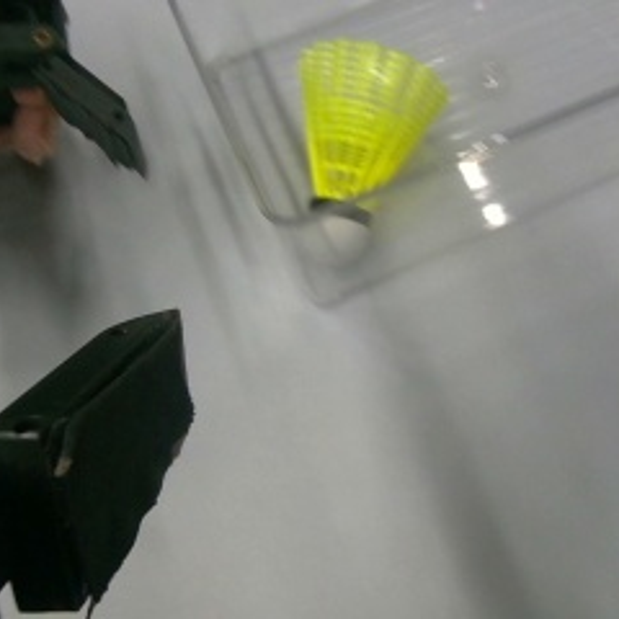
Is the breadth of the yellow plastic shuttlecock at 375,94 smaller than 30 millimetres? no
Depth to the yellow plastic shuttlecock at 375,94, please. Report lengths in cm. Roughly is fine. Its depth is about 22 centimetres.
